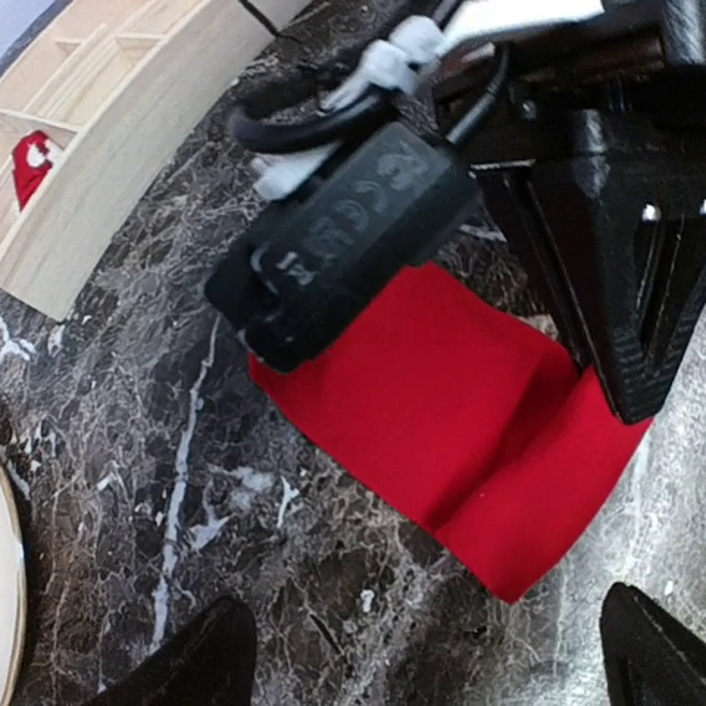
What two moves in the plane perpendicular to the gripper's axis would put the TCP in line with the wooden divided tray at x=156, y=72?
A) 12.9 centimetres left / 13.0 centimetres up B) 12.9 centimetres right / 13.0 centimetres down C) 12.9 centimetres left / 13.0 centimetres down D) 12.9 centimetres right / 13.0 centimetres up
A) 12.9 centimetres left / 13.0 centimetres up
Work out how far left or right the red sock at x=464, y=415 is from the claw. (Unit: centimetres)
1.4 centimetres right
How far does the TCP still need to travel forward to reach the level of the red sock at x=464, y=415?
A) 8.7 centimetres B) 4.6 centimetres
A) 8.7 centimetres
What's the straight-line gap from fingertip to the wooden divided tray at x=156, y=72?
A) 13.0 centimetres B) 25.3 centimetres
B) 25.3 centimetres
